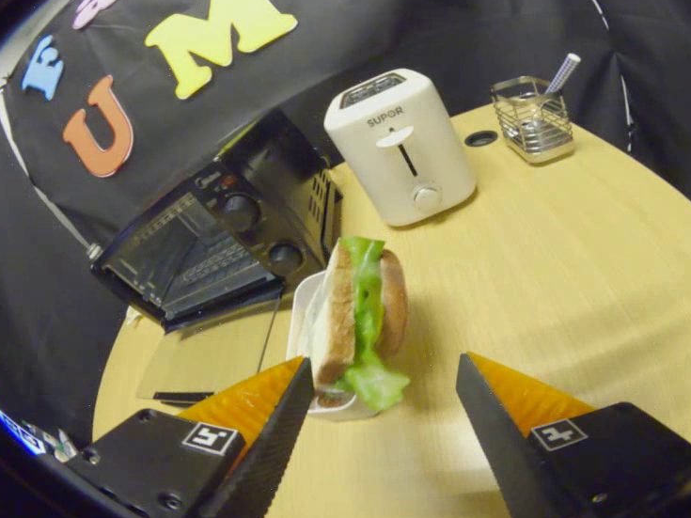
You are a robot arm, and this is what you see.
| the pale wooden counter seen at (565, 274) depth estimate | 18.9 centimeters |
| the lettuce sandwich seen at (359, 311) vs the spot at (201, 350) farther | the spot at (201, 350) |
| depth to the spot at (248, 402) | 10.1 centimeters |
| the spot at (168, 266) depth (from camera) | 47.5 centimeters |
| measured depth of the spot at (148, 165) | 71.4 centimeters |
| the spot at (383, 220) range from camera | 34.2 centimeters |
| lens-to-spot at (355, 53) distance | 50.0 centimeters |
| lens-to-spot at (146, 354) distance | 47.6 centimeters |
